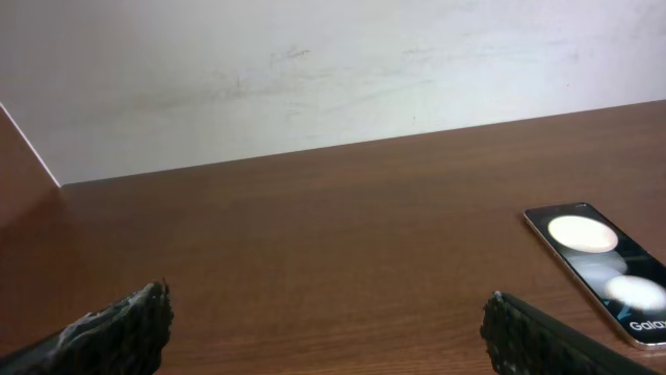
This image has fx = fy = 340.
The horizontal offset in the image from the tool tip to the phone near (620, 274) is 9.6 inches right.
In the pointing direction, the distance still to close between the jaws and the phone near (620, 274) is 6.0 inches.
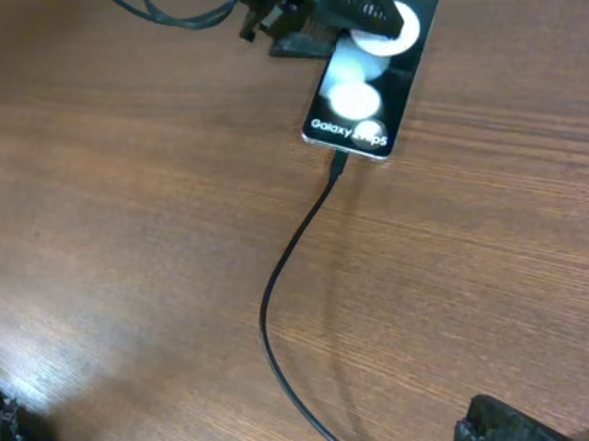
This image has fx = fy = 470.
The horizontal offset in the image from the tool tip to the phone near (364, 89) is 4.0 inches right.
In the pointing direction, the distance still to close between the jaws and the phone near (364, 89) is 13.2 inches.
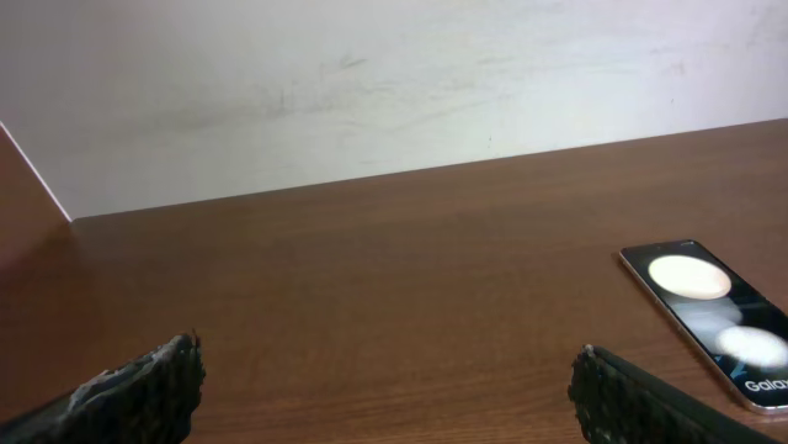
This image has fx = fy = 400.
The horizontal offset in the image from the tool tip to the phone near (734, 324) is 9.6 inches right.
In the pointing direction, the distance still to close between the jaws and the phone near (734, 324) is 6.0 inches.
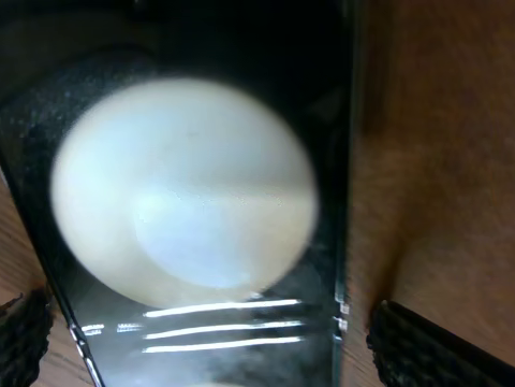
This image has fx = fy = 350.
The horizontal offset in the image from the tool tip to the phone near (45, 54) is 1.3 inches left.
